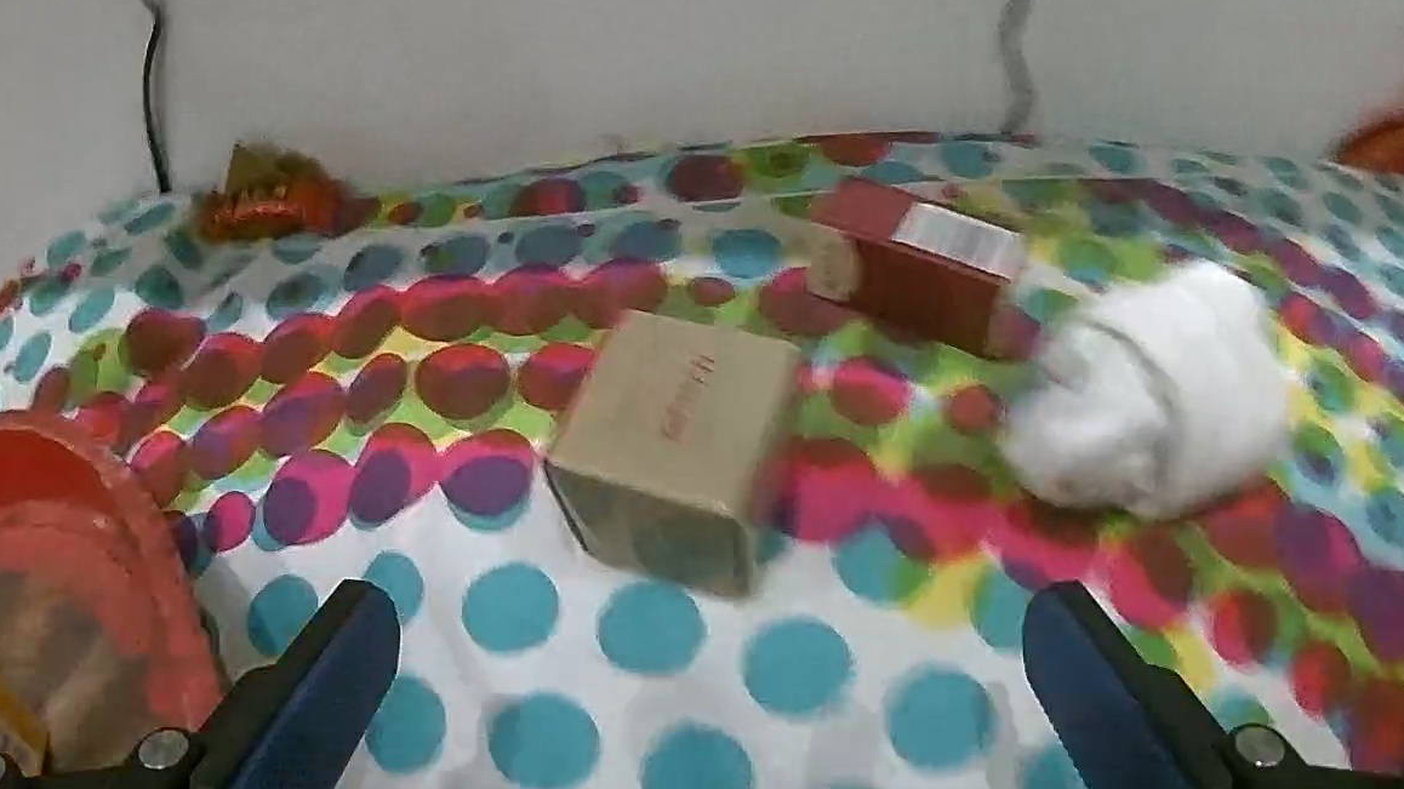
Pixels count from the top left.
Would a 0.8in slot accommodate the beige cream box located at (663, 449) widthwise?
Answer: nope
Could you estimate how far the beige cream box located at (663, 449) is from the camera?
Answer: Close to 147mm.
